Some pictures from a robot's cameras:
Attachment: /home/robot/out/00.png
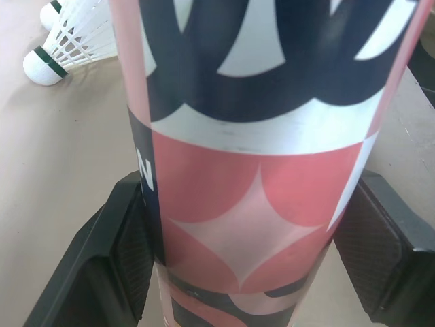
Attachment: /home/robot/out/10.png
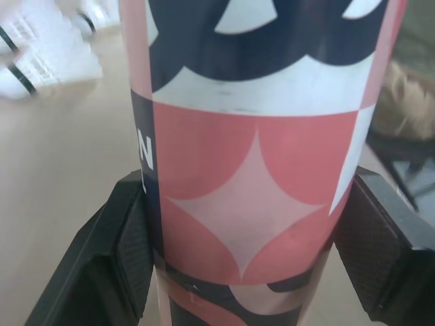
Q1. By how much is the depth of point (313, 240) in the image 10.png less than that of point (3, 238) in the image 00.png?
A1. 3 inches

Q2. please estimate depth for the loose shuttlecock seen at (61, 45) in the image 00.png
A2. Around 8 inches

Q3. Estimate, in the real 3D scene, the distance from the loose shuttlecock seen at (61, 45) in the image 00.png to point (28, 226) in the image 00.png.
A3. Around 5 inches

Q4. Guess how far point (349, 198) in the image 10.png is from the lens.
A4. Around 3 inches

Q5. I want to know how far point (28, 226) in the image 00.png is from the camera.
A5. Around 6 inches

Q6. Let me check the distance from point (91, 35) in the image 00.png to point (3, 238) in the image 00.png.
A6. Around 6 inches

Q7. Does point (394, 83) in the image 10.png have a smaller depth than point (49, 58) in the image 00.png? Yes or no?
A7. No

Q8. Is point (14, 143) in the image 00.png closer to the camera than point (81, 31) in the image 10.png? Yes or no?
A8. Yes

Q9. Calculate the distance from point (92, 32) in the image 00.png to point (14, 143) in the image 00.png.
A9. Around 4 inches

